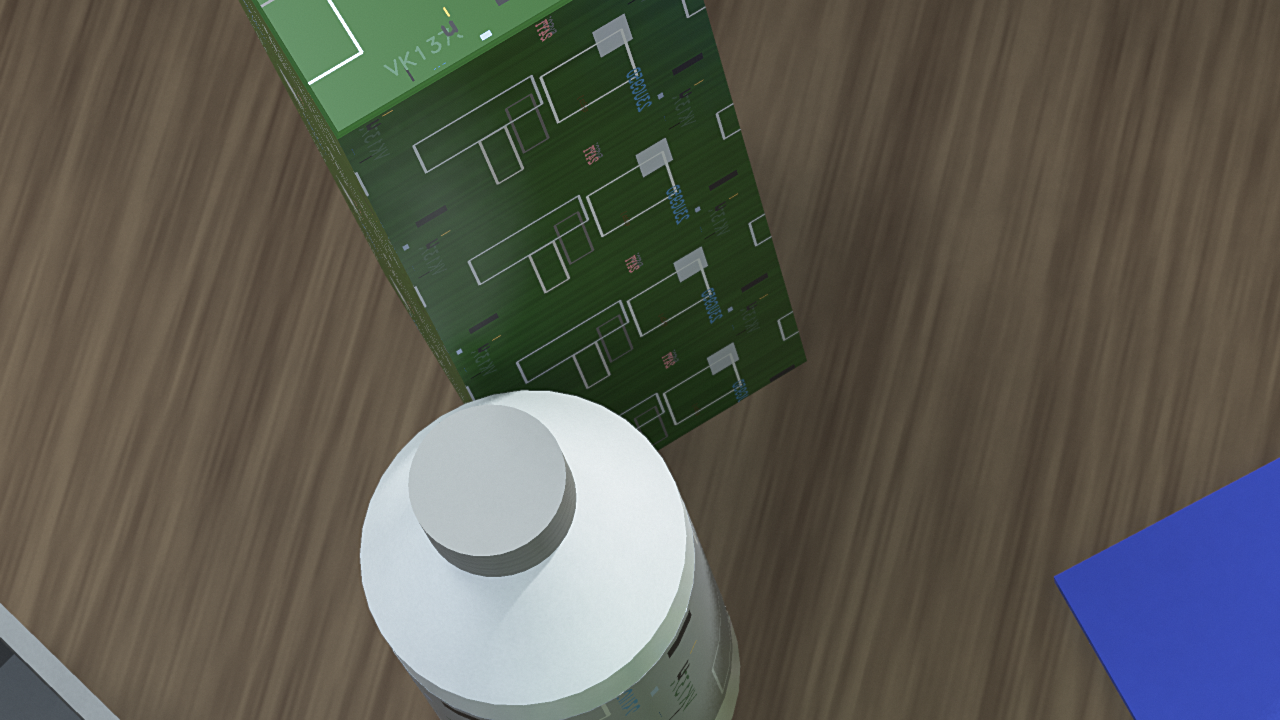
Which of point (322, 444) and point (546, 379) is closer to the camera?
point (546, 379)

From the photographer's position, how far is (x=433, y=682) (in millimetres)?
788

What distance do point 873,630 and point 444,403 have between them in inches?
4.37

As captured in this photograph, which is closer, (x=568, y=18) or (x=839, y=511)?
(x=568, y=18)

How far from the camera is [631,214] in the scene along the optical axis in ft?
2.577

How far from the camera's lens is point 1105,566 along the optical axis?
86.8cm

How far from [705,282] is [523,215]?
80mm

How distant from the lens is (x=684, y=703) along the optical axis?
0.830 m

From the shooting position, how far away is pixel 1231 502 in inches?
34.24

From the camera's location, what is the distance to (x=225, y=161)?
0.936 meters

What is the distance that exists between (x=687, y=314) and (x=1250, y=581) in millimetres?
135

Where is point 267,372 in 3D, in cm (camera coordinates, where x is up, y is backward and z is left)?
(-0.3, -91.6, 8.4)

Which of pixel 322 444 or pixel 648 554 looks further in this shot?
pixel 322 444

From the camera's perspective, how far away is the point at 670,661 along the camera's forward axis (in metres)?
0.805

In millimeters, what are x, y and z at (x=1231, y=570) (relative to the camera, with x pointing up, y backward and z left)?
(-45, -864, -126)

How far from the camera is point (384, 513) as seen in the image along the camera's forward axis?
794 millimetres

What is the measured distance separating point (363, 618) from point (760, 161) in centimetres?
13.7
